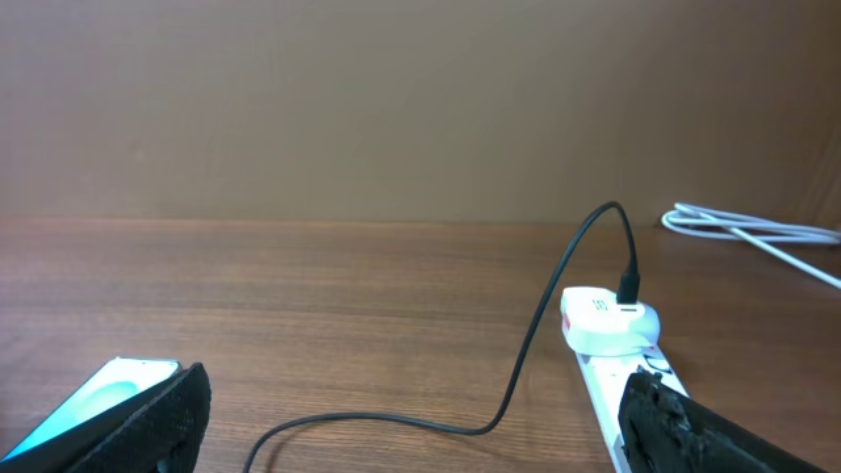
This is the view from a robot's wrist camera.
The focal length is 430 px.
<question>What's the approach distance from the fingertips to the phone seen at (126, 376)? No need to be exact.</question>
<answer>19 centimetres</answer>
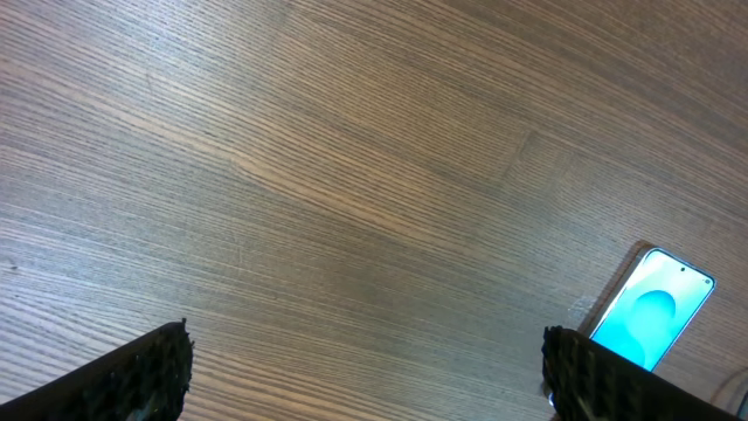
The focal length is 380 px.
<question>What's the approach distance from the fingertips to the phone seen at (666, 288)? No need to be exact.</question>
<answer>16 centimetres</answer>
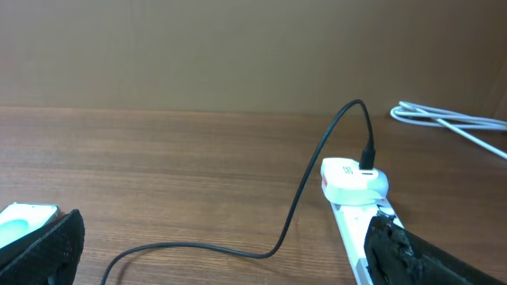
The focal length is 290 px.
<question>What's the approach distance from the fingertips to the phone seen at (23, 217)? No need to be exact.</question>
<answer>19 centimetres</answer>
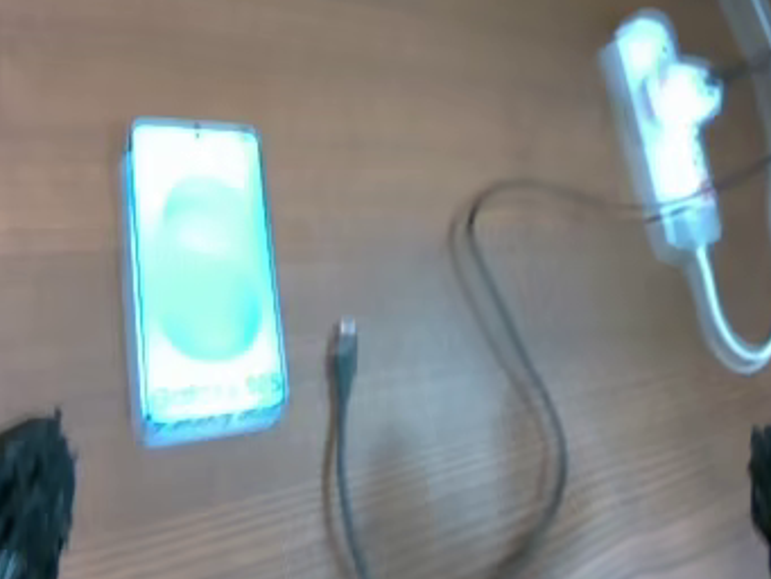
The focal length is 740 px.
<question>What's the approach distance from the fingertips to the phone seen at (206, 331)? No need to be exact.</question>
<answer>22 centimetres</answer>
